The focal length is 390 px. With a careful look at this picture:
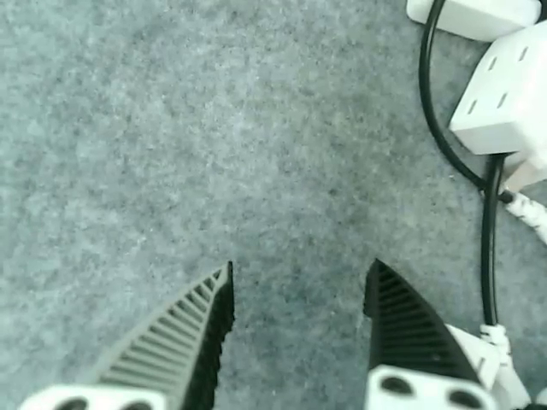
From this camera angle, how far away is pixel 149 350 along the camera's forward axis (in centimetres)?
8.8

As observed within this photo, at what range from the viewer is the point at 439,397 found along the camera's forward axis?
2.49 inches

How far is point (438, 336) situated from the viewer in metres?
0.080

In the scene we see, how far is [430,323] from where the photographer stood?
0.274 feet

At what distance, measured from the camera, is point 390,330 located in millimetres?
85

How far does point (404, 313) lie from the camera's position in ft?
0.294

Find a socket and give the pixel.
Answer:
[504,111]

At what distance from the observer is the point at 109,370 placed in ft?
0.272

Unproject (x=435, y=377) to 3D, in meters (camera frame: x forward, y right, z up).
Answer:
(0.069, 0.030, -0.031)

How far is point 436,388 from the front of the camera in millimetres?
65
